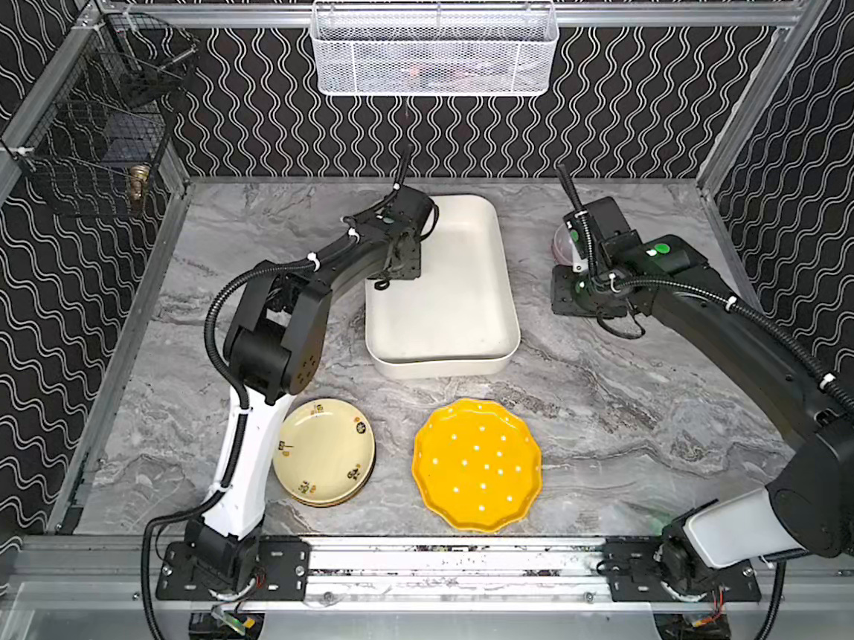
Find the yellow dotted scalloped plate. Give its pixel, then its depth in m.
(482, 446), 0.859 m
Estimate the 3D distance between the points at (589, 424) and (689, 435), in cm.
15.7
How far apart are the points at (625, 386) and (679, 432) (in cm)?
10.3
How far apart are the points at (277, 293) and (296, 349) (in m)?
0.080
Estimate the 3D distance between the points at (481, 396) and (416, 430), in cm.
12.7
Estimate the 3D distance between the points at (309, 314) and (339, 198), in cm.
64.5
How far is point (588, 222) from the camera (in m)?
0.660
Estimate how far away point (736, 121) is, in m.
1.118
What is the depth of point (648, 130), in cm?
116.4
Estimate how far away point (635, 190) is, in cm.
121.5
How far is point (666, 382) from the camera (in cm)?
93.5
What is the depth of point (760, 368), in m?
0.481
